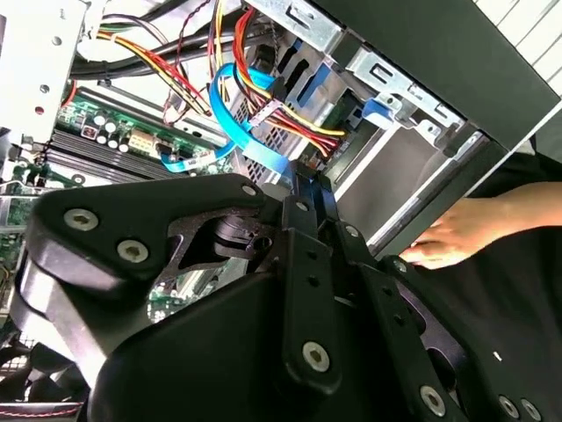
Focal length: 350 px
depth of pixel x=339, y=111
around 19.3 cm
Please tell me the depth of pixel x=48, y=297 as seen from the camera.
around 7.0 cm
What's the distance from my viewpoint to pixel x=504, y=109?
around 18.1 cm
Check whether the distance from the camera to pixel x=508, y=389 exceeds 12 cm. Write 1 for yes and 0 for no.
0
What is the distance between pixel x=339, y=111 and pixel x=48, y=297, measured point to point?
around 16.4 cm
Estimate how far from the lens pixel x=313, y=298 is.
around 7.9 cm
